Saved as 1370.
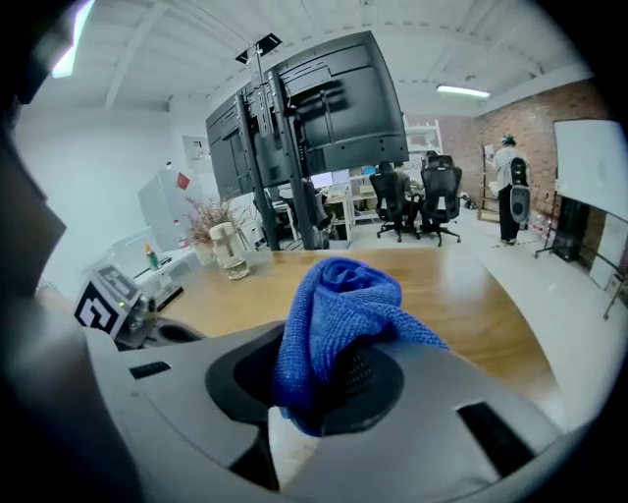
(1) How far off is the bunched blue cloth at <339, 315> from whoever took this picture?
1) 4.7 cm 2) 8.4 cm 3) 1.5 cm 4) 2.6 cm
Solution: 2
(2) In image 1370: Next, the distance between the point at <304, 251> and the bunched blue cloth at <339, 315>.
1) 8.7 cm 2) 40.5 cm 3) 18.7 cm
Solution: 2
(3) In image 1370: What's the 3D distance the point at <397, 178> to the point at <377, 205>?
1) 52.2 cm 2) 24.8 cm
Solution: 1
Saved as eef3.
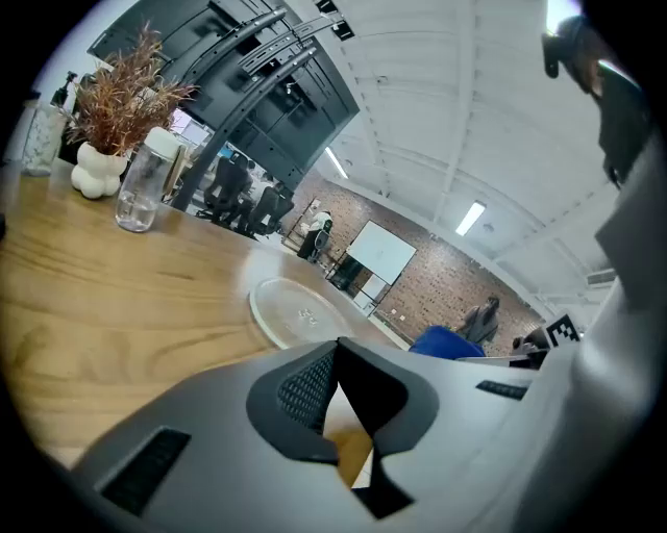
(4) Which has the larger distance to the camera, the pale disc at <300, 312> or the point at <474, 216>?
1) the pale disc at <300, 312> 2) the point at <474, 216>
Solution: 2
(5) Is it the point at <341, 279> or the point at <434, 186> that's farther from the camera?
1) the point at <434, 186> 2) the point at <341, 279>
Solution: 2
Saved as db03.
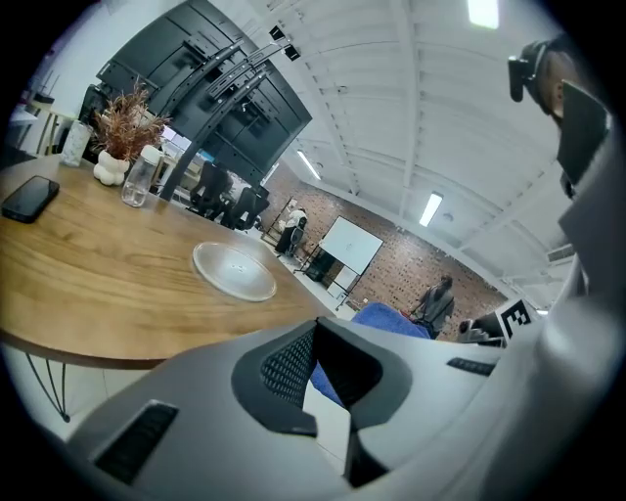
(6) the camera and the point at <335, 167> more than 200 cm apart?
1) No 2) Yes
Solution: 2
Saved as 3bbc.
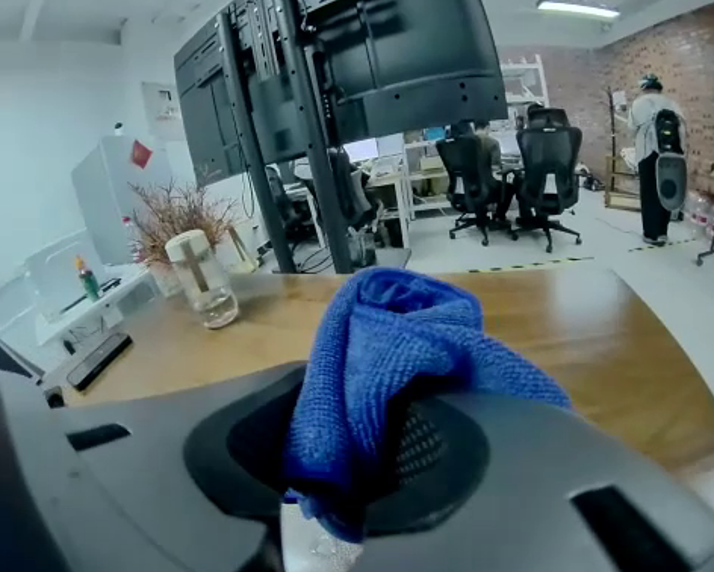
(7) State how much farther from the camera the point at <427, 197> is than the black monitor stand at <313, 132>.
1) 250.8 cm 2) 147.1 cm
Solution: 1
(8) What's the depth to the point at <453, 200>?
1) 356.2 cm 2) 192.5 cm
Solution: 2
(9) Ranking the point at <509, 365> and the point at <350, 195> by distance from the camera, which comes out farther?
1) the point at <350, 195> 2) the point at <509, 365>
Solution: 1
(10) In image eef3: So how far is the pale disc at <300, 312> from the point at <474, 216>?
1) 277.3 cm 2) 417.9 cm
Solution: 1
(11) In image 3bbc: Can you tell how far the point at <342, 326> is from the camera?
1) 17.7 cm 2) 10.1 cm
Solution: 2
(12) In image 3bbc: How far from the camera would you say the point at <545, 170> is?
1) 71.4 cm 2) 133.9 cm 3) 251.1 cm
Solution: 2
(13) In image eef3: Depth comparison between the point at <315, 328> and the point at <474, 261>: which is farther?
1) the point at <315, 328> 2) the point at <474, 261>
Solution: 2
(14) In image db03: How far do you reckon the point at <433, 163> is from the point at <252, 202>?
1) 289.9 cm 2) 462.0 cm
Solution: 1
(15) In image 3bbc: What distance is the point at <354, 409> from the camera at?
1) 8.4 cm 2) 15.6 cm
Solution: 1
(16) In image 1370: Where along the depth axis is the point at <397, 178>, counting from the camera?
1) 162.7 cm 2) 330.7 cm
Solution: 1
